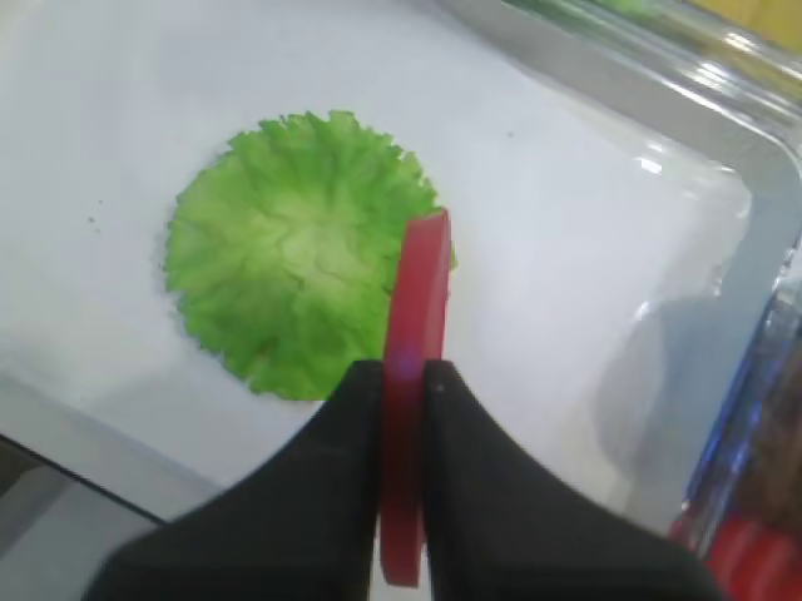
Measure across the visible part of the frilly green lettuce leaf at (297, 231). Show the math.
Real size ≈ 11.7 cm
Edges: (240, 379), (345, 110)
Apparent size = √((345 − 240)² + (379 − 110)²) = 289 px
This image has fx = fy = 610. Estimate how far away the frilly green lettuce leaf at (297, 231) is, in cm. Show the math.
Distance = focal length × real size ÷ apparent size = 610 × 11.7 ÷ 289 = 24.7 cm
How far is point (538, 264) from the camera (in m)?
0.27
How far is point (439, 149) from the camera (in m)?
0.28
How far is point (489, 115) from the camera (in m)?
0.28
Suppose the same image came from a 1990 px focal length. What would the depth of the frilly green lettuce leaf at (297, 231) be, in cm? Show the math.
Distance = focal length × real size ÷ apparent size = 1990 × 11.7 ÷ 289 = 80.6 cm
